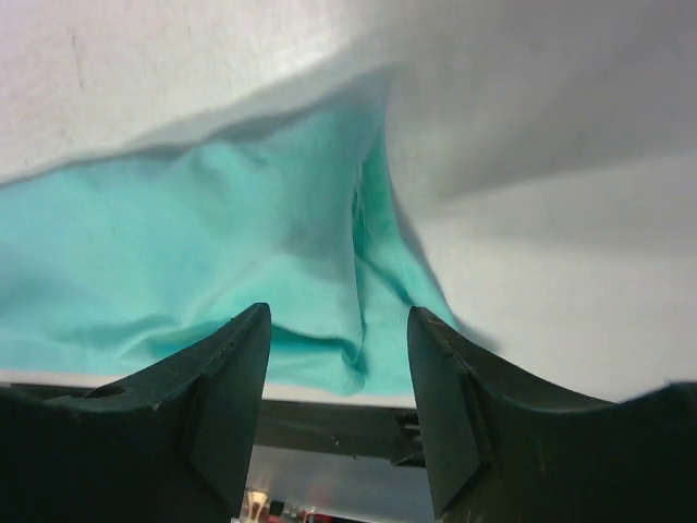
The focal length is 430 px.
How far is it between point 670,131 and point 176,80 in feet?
0.521

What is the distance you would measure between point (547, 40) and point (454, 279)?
0.110m

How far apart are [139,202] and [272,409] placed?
0.269 meters

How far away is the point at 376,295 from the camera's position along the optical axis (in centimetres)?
20.7

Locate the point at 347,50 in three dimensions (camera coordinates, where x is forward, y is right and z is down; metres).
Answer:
(0.128, 0.001, -0.063)

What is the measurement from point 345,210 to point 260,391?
7.2 centimetres

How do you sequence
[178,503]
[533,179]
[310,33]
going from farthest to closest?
1. [533,179]
2. [310,33]
3. [178,503]

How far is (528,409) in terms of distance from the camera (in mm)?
57

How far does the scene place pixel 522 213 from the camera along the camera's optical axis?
0.162m

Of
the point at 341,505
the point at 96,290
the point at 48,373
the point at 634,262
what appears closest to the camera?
the point at 634,262

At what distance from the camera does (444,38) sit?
4.70 inches

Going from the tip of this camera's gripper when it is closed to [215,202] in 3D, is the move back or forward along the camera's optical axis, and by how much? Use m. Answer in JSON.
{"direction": "forward", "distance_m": 0.029}

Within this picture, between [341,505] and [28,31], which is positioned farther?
[341,505]

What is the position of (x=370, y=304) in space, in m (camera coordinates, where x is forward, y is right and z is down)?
(0.212, 0.012, 0.022)

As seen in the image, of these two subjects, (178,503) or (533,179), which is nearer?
(178,503)

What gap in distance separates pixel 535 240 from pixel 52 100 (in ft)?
0.652

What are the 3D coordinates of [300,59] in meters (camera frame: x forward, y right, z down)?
(0.133, -0.014, -0.062)

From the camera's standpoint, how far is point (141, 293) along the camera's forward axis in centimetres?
24.7

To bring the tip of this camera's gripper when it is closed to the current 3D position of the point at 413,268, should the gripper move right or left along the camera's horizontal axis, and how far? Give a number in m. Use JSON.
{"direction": "right", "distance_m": 0.034}

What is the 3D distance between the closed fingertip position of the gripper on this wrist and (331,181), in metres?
0.048

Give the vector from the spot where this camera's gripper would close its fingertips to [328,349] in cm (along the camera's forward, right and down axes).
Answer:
(8.2, -0.7, 2.9)

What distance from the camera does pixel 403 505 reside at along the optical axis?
0.629 metres

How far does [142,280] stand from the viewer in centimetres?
23.8

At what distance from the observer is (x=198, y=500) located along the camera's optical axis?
0.076m

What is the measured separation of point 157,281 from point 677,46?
0.236 m

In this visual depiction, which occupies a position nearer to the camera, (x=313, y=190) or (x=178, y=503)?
(x=178, y=503)

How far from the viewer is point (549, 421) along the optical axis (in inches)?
1.87
